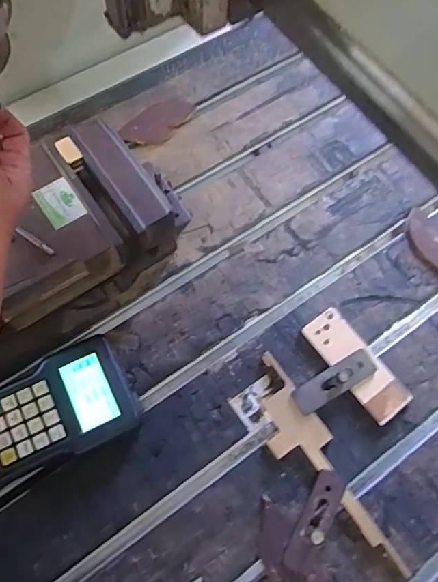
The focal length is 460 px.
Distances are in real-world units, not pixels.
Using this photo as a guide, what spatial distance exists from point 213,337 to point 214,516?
0.185 m

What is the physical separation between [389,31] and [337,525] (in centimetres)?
43.4

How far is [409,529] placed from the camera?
460 mm

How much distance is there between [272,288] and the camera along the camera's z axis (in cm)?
54.9

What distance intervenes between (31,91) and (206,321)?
41.6 centimetres

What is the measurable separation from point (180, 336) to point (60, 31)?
448mm

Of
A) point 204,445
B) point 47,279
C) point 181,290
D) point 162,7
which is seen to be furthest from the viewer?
point 181,290

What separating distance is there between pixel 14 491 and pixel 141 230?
11.53 inches

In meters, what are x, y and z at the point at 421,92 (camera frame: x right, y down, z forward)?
(0.100, -0.098, 0.226)

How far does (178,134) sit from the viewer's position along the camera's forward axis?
616mm

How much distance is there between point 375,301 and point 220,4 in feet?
1.249

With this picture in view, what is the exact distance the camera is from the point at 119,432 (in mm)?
454

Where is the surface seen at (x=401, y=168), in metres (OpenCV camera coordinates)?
(0.247, -0.166, 0.617)

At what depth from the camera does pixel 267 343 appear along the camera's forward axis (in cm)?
52.4

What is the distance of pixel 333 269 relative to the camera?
56.7 centimetres

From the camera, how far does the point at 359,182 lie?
23.82 inches

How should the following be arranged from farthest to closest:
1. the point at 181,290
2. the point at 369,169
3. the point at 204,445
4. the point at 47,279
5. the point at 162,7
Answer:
the point at 369,169 > the point at 181,290 > the point at 204,445 > the point at 47,279 > the point at 162,7

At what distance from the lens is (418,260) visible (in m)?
0.570

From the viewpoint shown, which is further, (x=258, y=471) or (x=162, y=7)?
(x=258, y=471)

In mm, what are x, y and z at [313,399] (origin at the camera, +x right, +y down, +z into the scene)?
(102, 116, 488)

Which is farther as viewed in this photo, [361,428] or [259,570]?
[361,428]

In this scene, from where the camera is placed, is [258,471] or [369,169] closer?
[258,471]

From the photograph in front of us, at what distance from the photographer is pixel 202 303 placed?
0.534 m
